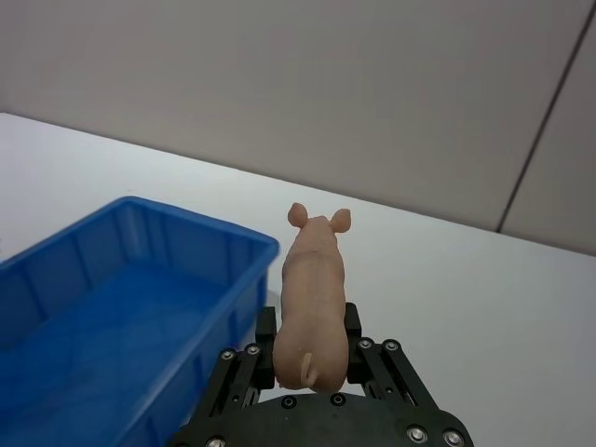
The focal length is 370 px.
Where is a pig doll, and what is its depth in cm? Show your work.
Pixel: (313, 290)
Endpoints: (281, 295), (345, 300)
Span in the image = sqrt((345 - 281)**2 + (300 - 295)**2) = 64 px
True span ~ 2.8 cm
Distance from the camera = focal length * true span / span in the image = 370 * 2.8 / 64 = 16.2 cm
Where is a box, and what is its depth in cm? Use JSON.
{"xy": [141, 209], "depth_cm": 36.4}
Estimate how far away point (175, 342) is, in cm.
31.5
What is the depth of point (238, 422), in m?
0.104
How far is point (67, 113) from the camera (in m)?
0.686
